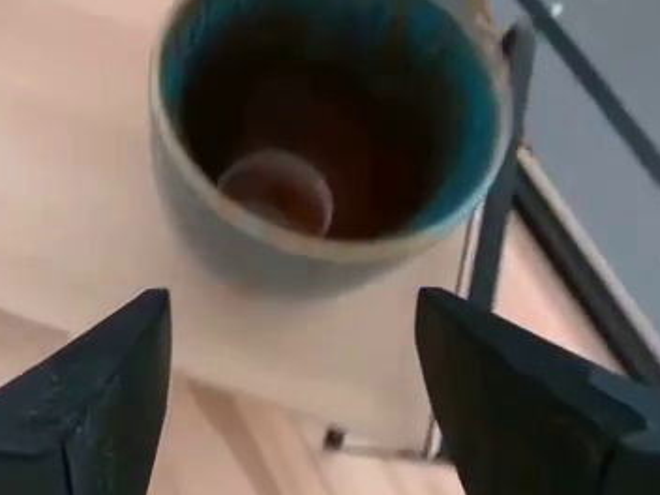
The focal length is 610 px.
Query: For this frame, decide whether the end effector is aligned with the dark mug near x=325, y=119 to within 2 inches.
Result: yes
Query: Question for the scene: gripper goes 3.8 inches ahead in its facing direction — is the dark mug near x=325, y=119 still beyond it?
Result: yes
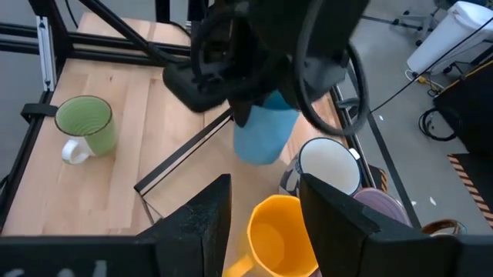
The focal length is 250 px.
Query: For this frame, decide whether the end effector is aligned with the blue mug near x=264, y=132 to within 1.2 inches.
Result: no
Query: Question for the scene: gripper goes 3 inches ahead in its facing direction — is the orange mug near x=281, y=230 still beyond it?
Result: yes
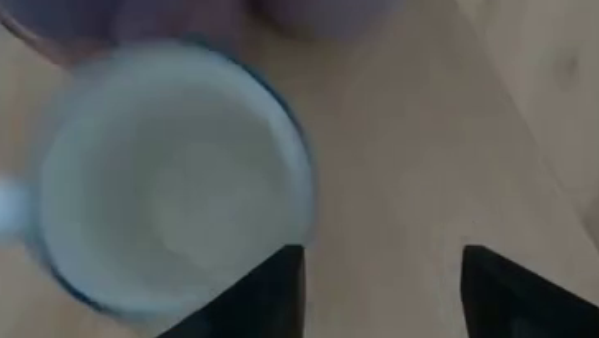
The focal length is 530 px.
Query: Question for the scene: gripper goes 5 inches ahead in its facing direction — is the white mug near x=171, y=198 still beyond it?
Result: no
